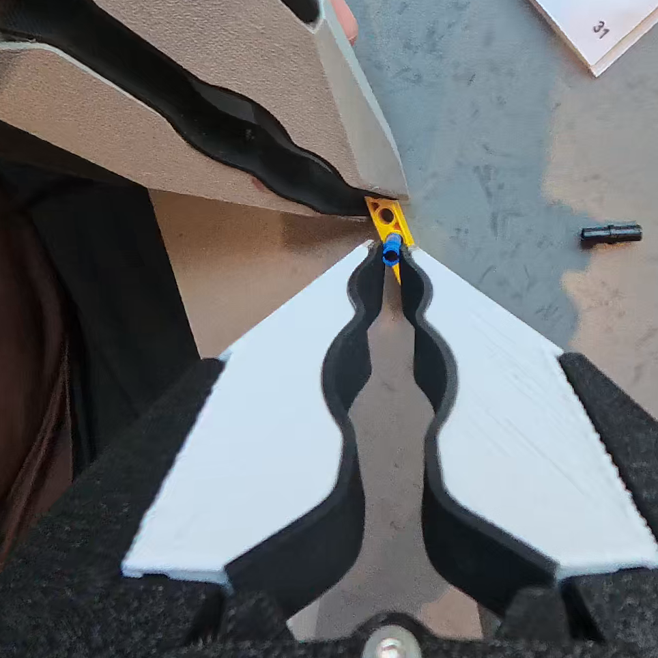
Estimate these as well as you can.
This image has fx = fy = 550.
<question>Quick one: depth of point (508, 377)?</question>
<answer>0.089 m</answer>
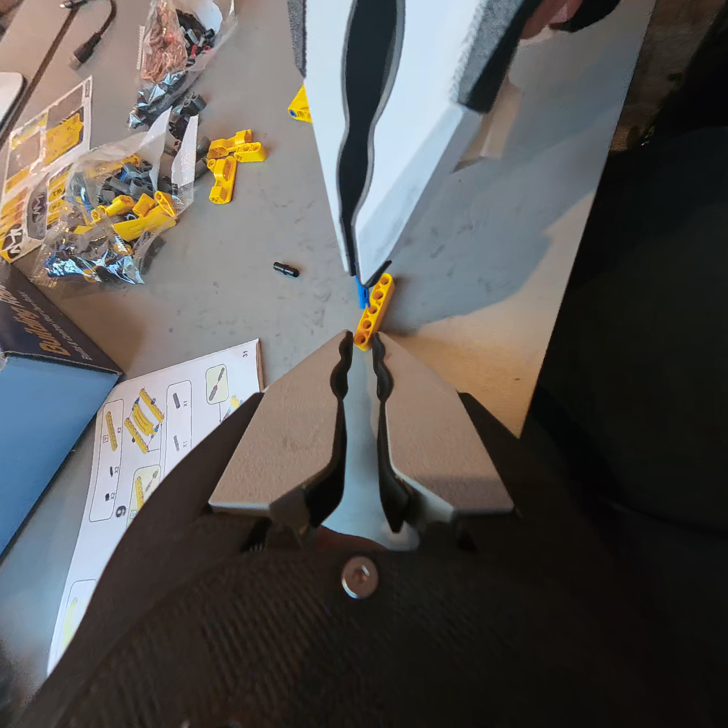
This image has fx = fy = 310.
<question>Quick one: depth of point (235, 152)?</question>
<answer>0.220 m</answer>
